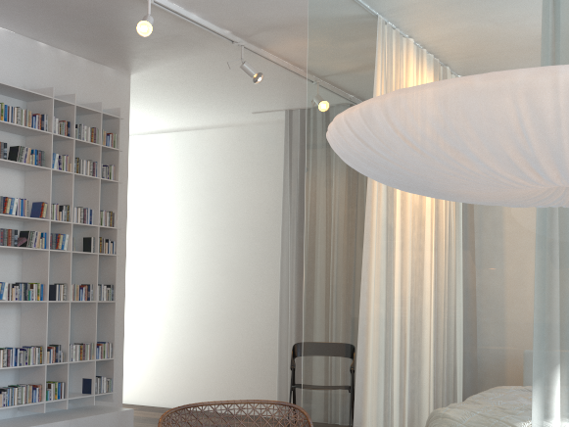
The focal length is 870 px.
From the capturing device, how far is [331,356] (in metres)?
4.12

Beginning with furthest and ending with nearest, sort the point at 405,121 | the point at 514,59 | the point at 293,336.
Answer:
the point at 293,336 > the point at 514,59 > the point at 405,121

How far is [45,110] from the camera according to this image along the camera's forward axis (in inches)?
220

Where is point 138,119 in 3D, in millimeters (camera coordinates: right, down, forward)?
(-1397, -892, 8345)

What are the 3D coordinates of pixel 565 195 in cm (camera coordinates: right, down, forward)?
(86, -5, 267)

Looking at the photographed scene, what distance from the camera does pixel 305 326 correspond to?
4197 mm

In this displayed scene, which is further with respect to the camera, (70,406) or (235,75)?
(235,75)

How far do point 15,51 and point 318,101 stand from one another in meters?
2.37

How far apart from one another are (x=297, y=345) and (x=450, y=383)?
3046 millimetres

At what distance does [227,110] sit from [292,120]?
0.60m

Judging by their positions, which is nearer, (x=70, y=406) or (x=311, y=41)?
(x=311, y=41)

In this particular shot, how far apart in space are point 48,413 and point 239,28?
279 cm

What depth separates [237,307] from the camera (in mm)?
8213

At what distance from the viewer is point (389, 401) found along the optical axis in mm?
3960

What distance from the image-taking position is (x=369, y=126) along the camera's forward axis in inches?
88.3

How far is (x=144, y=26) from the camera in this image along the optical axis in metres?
4.64

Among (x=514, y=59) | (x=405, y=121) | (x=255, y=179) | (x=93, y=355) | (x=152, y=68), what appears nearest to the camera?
(x=405, y=121)

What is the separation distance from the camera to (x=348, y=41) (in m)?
4.23

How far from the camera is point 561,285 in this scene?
3647 mm

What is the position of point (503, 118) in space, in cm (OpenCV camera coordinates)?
(50, -21, 197)

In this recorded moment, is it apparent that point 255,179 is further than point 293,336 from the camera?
Yes

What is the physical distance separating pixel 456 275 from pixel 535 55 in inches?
39.9

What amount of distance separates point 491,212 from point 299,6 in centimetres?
187
